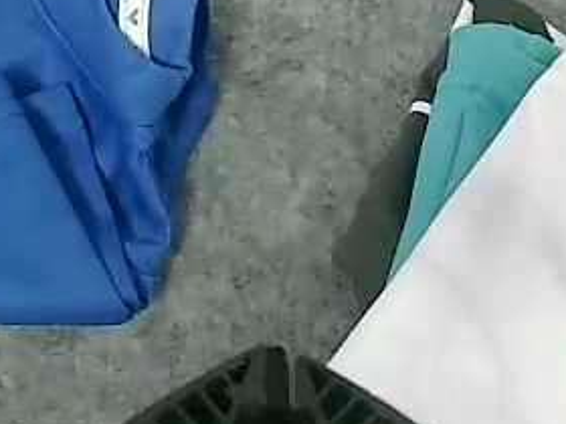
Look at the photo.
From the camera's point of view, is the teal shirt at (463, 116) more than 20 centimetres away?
Yes
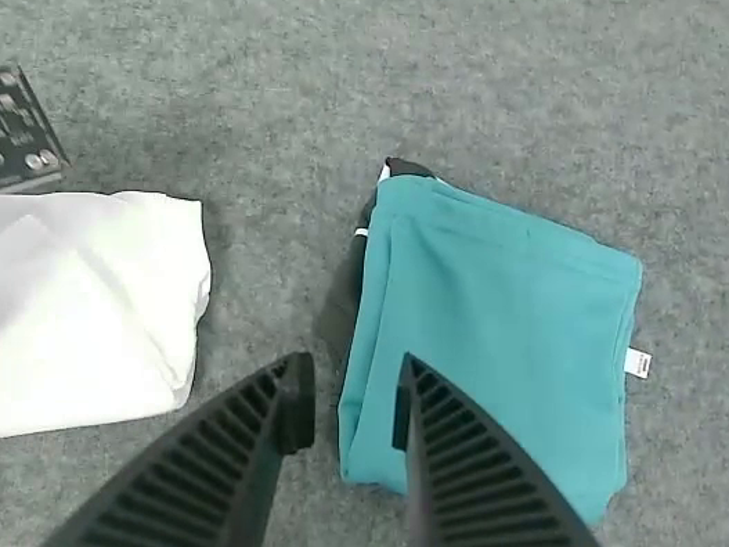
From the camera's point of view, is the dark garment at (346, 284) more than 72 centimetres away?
No
